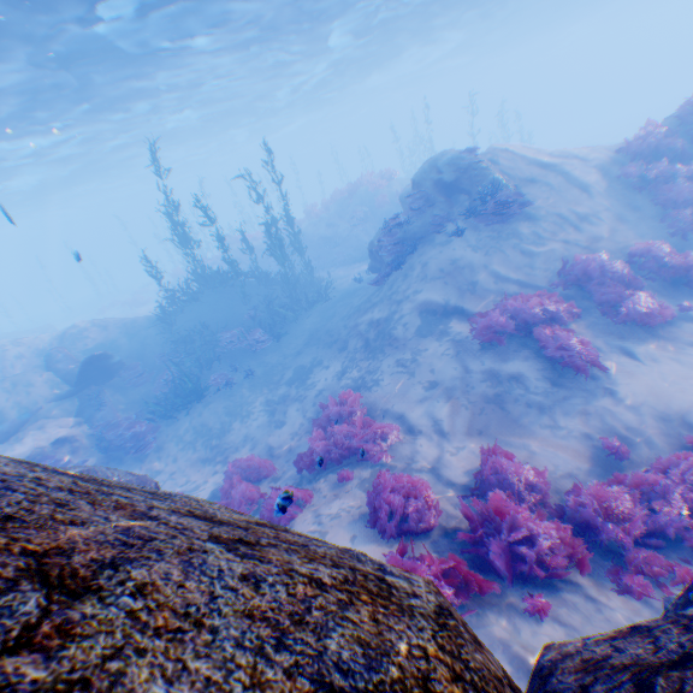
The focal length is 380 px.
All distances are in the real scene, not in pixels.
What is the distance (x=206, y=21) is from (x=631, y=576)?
23.4m

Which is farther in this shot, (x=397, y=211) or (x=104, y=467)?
(x=397, y=211)

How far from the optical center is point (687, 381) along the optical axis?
7737mm

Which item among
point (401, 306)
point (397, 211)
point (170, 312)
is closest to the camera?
point (401, 306)

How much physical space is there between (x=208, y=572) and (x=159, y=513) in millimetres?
690

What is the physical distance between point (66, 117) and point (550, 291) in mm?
27747

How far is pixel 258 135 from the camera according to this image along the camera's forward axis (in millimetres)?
52995

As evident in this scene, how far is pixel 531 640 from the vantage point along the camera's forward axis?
13.1ft

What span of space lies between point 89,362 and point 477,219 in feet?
50.8

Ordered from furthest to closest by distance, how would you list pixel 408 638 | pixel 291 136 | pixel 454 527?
1. pixel 291 136
2. pixel 454 527
3. pixel 408 638

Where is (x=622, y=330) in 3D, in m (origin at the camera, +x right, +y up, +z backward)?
(6.51, 0.38, -8.97)

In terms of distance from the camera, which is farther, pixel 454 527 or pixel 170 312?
pixel 170 312

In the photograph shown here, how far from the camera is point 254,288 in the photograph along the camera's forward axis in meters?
19.7

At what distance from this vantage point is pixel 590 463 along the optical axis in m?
6.67

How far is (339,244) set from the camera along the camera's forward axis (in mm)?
25381

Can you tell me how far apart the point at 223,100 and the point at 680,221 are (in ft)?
103

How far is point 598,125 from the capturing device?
54054 millimetres

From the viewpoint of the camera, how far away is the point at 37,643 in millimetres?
827

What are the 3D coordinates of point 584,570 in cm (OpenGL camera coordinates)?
(308, -291, -486)

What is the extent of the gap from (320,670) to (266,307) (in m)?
18.1

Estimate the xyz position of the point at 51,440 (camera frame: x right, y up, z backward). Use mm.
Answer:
(-10097, -3245, -13289)

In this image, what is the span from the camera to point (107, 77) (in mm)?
19629

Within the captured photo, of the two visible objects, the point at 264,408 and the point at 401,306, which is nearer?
the point at 401,306
